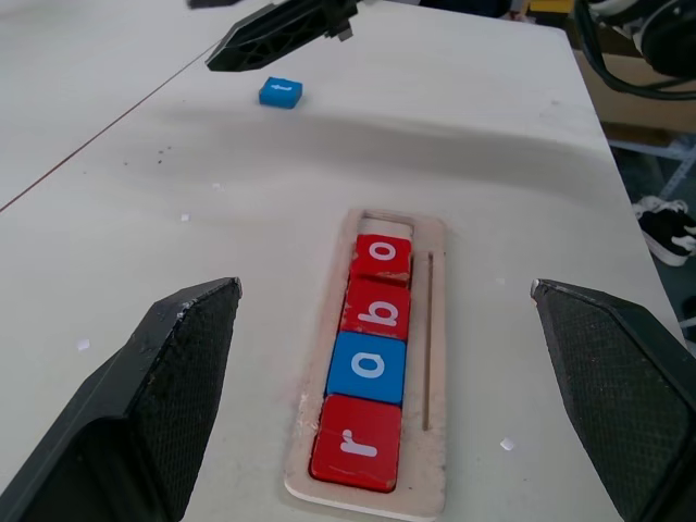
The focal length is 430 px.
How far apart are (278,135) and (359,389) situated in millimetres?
216

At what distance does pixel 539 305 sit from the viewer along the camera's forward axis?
0.10m

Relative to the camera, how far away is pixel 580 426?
8.2cm

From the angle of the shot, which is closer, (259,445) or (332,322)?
(259,445)

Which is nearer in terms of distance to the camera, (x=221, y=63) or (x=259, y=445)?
(x=259, y=445)

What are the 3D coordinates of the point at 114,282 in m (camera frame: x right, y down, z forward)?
(-0.114, 0.009, 0.211)

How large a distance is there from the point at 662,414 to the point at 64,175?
1.014 feet

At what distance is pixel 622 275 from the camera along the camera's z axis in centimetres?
25.6

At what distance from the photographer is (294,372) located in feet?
0.62

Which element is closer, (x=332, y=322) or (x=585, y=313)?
(x=585, y=313)

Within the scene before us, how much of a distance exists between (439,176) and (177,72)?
254 millimetres

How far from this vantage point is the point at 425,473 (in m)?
0.16

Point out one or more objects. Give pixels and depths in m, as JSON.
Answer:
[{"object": "blue block", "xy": [281, 90], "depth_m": 0.355}]

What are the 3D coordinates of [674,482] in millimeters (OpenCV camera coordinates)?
(47, 31, 61)

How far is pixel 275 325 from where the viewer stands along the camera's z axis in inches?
8.02

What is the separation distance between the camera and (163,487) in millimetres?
65

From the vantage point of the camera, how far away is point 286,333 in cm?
20.2

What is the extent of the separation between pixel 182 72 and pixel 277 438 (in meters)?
0.34
